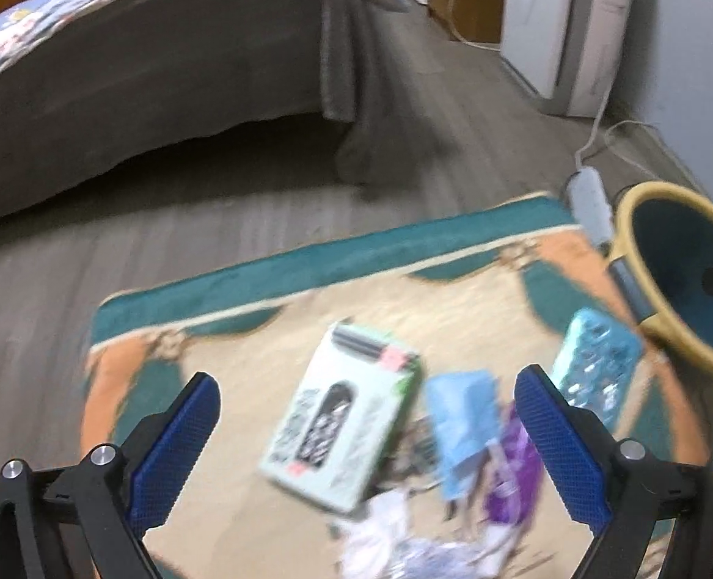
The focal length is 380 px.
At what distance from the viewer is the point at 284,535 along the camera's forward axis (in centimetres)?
21.4

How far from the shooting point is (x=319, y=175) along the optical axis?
2.555 feet

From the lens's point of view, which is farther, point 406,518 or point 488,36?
point 488,36

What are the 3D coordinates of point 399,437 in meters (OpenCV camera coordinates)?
(0.030, 0.106, 0.252)

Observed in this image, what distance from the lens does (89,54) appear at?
50.5 cm

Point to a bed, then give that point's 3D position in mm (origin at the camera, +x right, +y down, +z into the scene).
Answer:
(124, 68), at (-468, -429, 546)

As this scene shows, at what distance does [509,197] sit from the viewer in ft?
2.322

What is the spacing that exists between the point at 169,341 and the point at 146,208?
622mm

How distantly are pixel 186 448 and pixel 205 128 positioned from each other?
29.28 inches

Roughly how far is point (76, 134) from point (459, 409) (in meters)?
0.925

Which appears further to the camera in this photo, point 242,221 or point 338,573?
point 242,221

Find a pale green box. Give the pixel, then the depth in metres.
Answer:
(344, 422), 0.240 metres

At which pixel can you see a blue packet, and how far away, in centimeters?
(460, 432), 22.1 centimeters

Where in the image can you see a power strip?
(589, 196)

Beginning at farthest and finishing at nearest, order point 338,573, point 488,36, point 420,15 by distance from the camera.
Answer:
point 420,15, point 488,36, point 338,573

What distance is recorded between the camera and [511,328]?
0.287 metres

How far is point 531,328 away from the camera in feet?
0.931

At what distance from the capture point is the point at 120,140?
26.32 inches

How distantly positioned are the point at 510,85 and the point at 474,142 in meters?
0.413

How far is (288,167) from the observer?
0.804 m

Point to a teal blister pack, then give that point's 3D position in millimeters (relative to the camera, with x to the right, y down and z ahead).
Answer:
(595, 361), at (185, 59, 247)

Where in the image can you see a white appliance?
[564,7]

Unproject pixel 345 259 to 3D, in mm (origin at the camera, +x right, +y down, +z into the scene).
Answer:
(-10, -27, 330)
